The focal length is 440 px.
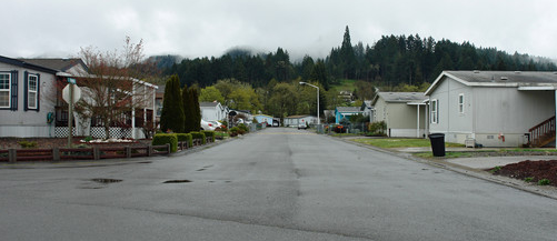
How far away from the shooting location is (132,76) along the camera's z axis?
83.7 ft

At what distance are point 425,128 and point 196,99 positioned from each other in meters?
20.2

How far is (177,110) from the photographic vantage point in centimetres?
2601

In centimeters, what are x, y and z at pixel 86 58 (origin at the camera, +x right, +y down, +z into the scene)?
(-1075, -350, 2490)

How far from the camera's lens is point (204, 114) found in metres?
71.9

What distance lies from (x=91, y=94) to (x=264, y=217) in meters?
20.1

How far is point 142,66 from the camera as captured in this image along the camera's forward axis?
26443 mm

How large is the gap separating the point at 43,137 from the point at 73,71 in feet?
16.5

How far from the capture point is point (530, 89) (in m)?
23.2

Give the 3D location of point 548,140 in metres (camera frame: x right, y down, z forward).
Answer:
(14.58, 1.08, 22.95)

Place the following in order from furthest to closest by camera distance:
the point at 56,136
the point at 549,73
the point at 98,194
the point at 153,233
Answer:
the point at 549,73
the point at 56,136
the point at 98,194
the point at 153,233

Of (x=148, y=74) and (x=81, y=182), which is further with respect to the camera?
(x=148, y=74)

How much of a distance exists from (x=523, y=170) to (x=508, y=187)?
87.0 inches

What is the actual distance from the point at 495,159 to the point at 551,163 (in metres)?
4.56

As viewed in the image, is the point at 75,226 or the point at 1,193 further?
the point at 1,193

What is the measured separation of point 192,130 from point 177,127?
4235 millimetres

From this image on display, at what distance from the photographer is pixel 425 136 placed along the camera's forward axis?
3772 centimetres

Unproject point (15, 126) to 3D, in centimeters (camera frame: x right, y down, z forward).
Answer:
(-1335, 27, 2277)

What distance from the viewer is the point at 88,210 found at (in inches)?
290

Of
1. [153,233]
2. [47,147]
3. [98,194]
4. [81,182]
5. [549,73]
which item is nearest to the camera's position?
[153,233]

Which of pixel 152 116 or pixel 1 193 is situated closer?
pixel 1 193

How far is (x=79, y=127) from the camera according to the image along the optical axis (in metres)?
26.0

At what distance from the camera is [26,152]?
52.7 feet
